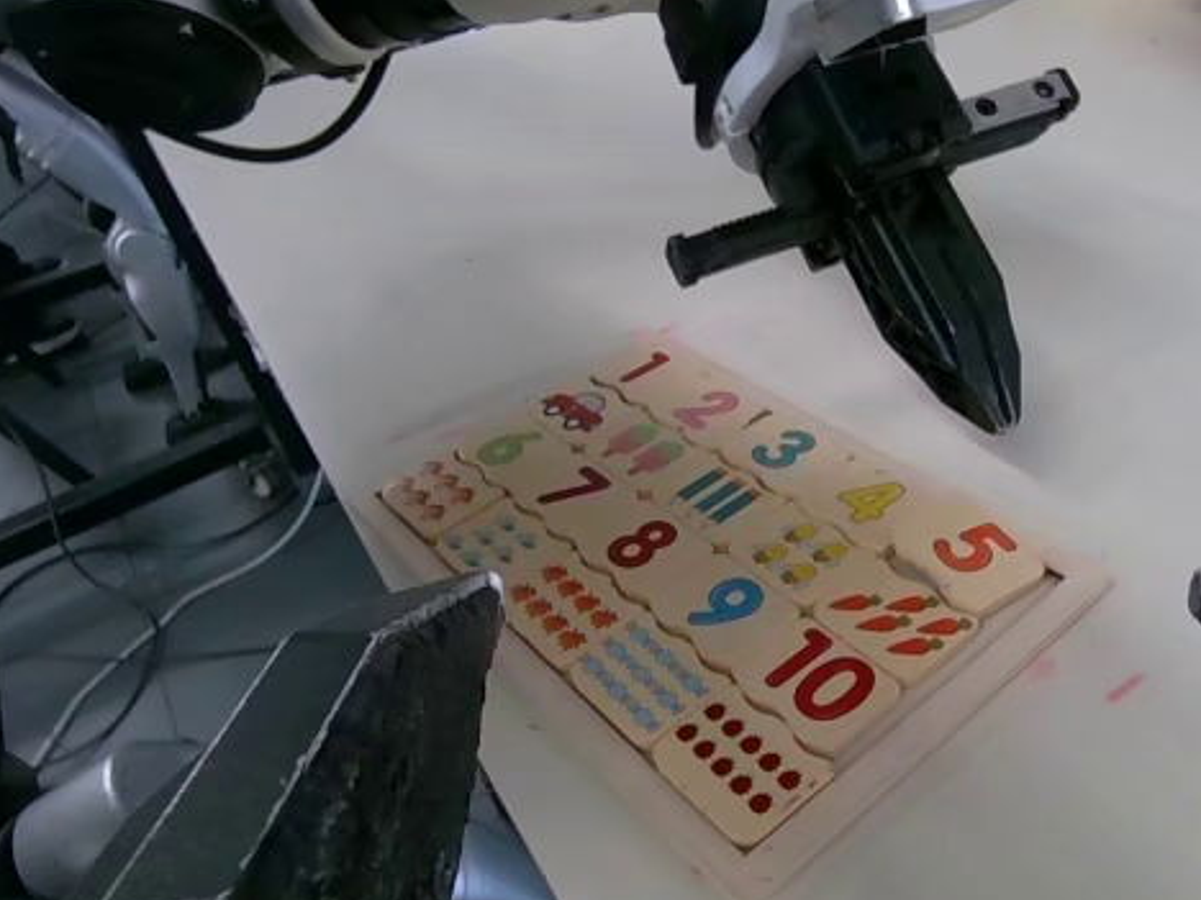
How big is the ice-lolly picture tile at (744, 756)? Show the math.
Actual span ≈ 2.7 cm
Opposite edges: (698, 806), (776, 724)
Span in the image = √((776 − 698)² + (806 − 724)²) = 113 px
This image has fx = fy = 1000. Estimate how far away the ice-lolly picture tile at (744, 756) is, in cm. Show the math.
Distance = focal length × actual span / span in the image = 1000 × 2.7 / 113 = 23.9 cm
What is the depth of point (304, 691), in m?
0.070
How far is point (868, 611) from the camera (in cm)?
26.1
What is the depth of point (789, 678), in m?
0.247
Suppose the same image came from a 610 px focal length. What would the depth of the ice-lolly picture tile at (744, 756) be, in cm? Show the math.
Distance = focal length × actual span / span in the image = 610 × 2.7 / 113 = 14.6 cm
